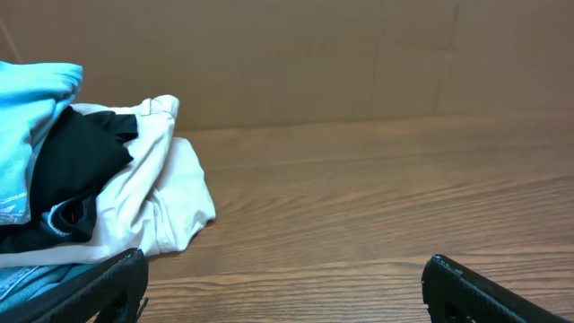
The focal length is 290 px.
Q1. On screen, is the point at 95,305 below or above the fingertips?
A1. below

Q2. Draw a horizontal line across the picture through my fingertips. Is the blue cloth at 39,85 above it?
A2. yes

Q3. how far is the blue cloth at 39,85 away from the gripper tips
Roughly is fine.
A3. 0.36 m

